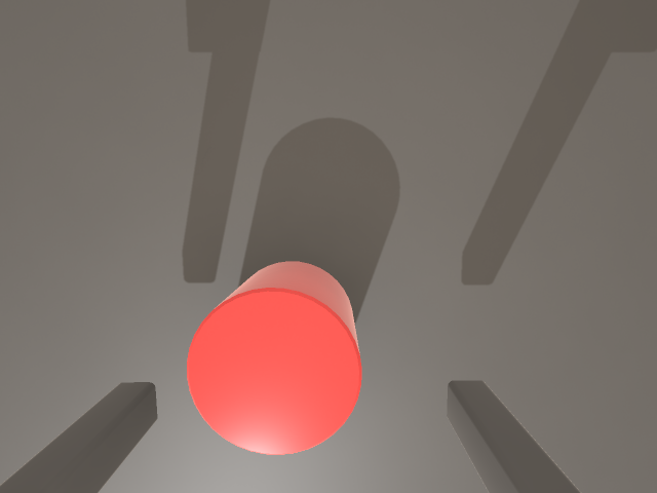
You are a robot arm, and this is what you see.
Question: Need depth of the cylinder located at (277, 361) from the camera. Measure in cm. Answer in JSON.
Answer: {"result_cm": 10.5}

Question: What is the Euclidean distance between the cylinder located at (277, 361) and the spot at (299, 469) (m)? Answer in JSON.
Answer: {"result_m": 0.091}

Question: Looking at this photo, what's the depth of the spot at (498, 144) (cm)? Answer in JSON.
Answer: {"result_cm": 14.5}

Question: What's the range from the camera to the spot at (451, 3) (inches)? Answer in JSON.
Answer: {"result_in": 5.5}

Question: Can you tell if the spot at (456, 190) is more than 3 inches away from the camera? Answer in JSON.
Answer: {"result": true}

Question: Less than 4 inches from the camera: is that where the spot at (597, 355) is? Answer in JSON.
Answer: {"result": false}

